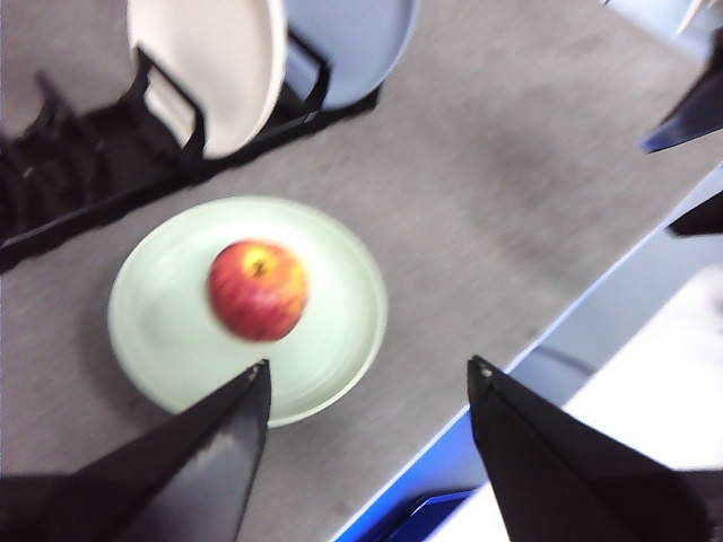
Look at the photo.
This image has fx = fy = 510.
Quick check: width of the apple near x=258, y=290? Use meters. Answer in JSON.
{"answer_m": 0.071}
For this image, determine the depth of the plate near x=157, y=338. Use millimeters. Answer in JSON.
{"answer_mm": 381}
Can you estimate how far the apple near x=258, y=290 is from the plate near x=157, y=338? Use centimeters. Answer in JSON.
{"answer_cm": 9.4}
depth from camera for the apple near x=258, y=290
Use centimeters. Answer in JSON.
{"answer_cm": 34.9}
